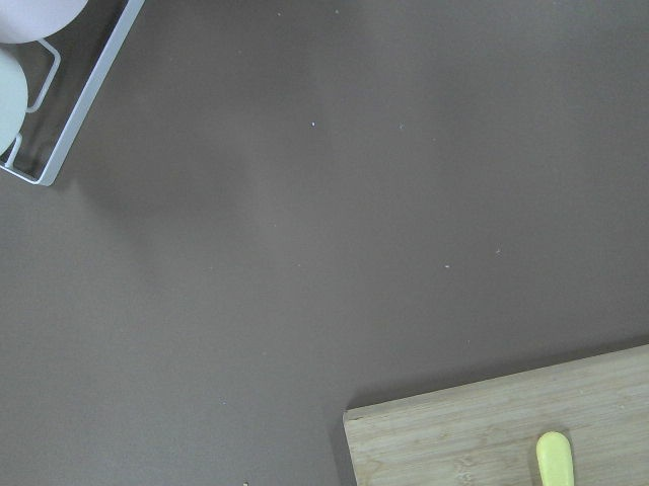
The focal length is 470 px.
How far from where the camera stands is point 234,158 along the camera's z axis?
12.91 inches

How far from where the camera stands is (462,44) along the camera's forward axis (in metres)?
0.323

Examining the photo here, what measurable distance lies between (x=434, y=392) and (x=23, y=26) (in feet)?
1.052

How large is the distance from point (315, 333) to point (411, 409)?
8.1 cm

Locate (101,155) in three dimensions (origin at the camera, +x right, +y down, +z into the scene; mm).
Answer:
(-156, -63, 329)

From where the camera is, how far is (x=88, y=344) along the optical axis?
1.095 ft

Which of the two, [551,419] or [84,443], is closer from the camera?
[551,419]

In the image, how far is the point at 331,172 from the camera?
0.327 m

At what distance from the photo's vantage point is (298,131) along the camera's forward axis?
0.327m

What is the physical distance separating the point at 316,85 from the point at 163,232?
0.148 meters

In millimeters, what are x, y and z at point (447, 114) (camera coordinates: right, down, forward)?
(84, -90, 324)

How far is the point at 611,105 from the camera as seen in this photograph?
322 millimetres

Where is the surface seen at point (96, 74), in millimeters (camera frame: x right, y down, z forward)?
(-155, -117, 320)

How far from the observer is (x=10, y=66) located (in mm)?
239

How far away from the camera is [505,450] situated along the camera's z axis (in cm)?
31.2

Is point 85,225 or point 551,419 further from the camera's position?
point 85,225

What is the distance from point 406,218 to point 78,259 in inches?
9.12

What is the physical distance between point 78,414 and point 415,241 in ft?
0.880

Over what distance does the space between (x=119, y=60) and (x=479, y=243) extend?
281 mm

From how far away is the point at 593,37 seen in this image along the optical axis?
32.1cm
